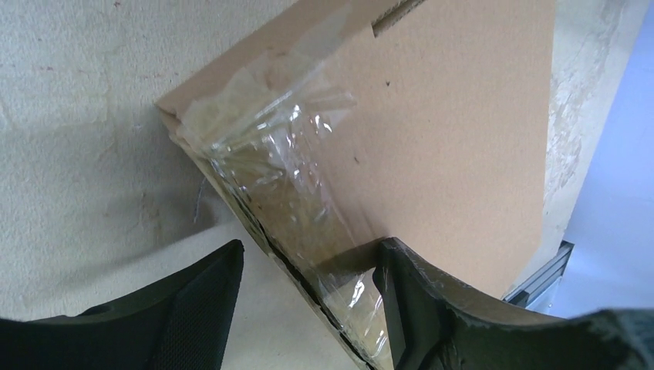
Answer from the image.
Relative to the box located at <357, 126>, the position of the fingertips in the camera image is lower.
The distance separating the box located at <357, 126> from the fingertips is 2.2 inches.
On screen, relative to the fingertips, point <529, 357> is lower.
